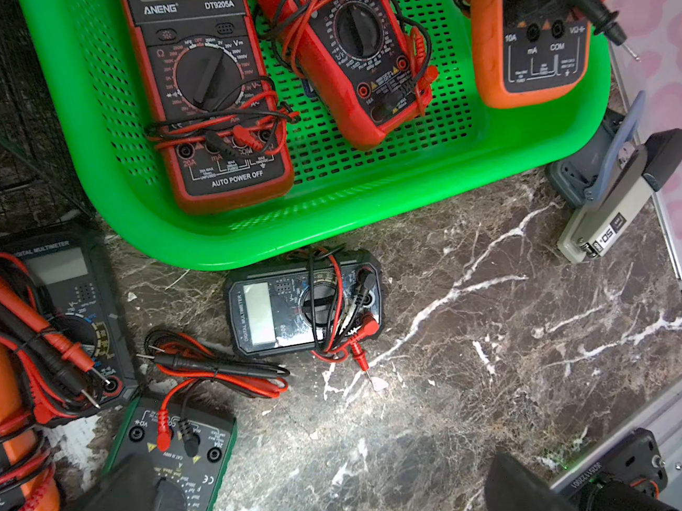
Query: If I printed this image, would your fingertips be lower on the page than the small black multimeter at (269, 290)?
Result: yes
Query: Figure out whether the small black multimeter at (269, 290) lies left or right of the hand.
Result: left
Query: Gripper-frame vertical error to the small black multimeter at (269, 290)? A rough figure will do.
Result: down 4 centimeters
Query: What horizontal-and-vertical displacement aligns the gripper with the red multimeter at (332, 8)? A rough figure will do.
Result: right 1 centimeter and up 13 centimeters
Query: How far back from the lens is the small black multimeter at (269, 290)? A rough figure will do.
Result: approximately 26 centimeters
